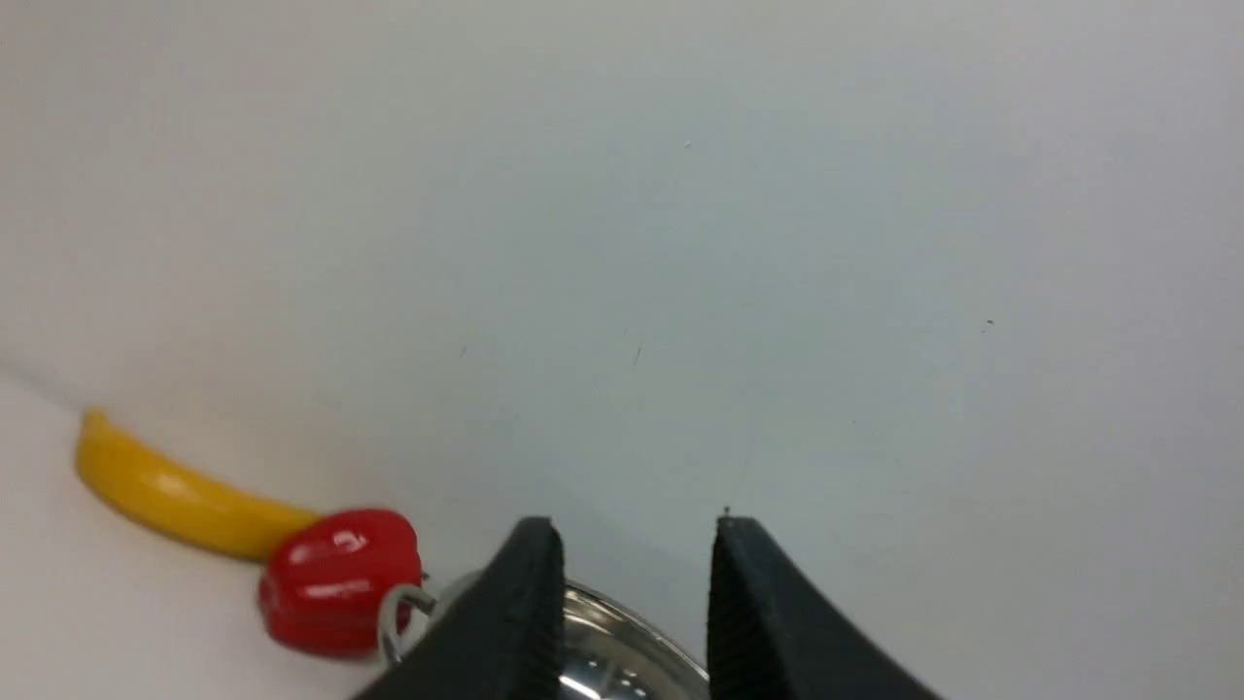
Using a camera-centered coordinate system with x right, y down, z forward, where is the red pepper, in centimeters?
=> [-15.6, 11.2, 48.0]
